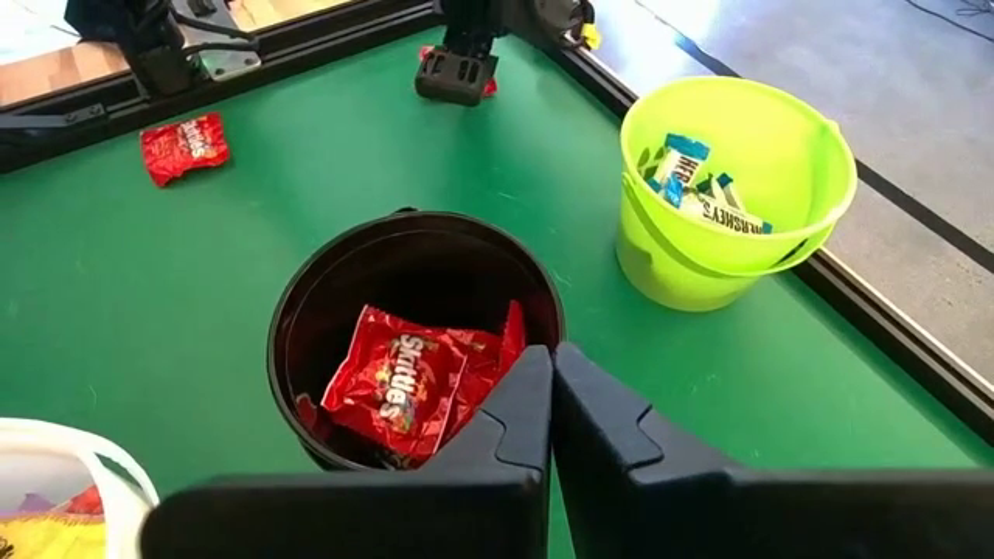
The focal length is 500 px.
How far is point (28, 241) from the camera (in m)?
0.41
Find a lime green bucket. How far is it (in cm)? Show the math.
Location: (695, 263)
Edges: (625, 190), (852, 200)
Span in the image = √((852 - 625)² + (200 - 190)²) = 227 px
Real span ≈ 13.3 cm
Depth = focal length · real span / span in the image = 500 · 13.3 / 227 = 29.3 cm
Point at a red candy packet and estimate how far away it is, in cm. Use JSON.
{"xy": [184, 146], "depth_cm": 46.3}
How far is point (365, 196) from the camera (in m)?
0.45
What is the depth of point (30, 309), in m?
0.38
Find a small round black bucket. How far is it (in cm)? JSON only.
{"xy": [426, 264], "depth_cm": 31.6}
